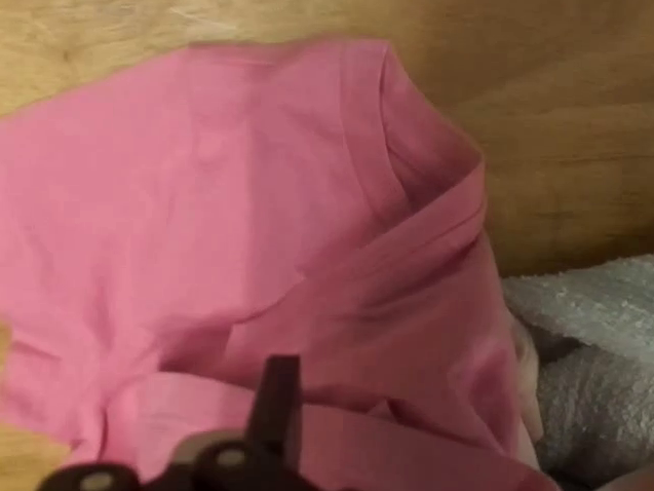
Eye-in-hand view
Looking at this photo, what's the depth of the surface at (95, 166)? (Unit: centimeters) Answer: 24.6 cm.
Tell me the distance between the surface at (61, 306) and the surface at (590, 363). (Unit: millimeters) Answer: 174 mm.
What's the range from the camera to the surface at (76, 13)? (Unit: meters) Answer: 0.239 m.
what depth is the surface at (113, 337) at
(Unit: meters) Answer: 0.252 m.
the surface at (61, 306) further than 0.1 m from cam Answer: Yes.
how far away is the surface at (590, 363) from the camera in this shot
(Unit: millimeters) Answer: 236 mm.
